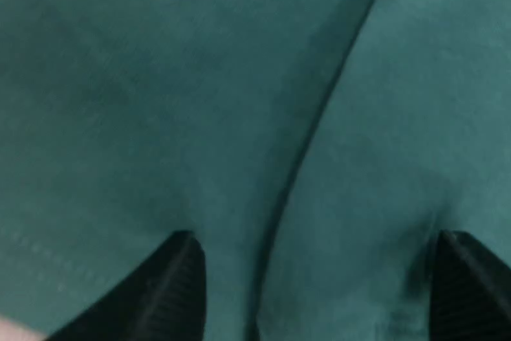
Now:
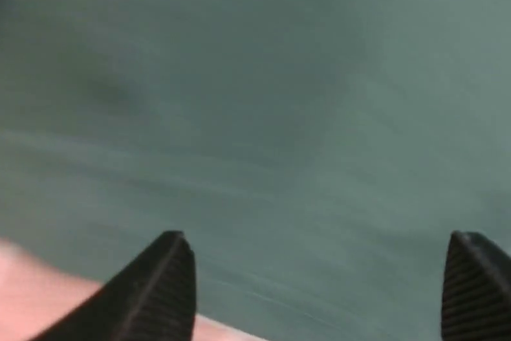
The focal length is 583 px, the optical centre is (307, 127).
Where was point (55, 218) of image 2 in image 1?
hidden
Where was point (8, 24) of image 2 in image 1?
[164, 99]
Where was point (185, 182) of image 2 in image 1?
[339, 309]
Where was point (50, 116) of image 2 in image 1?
[190, 217]
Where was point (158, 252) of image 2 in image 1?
on the gripper
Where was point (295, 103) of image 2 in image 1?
[505, 234]
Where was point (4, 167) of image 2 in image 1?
[112, 270]
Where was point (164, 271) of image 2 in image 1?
on the gripper
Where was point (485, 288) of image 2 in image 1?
on the gripper
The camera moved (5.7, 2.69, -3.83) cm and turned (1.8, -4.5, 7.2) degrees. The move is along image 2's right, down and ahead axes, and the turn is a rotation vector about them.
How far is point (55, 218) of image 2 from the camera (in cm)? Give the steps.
In image 1: hidden, so can't triangulate
Estimated depth ~ 16.9 cm
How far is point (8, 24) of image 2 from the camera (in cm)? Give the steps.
In image 1: (164, 99)
Lens distortion: small
With the camera's turn undone = (164, 99) rotated by (-1.8, 4.5, -7.2) degrees = (210, 133)
Shift in x = 210 - 8 = 202 px
Pixels from centre = 210 - 307 = -97 px
Depth = (focal length * move right - pixels from centre * move ahead) / shift = (583 * 5.7 - (-97) * (-3.83)) / 202 = (3323.1 - 371.51) / 202 = 2951.59 / 202 = 14.6 cm
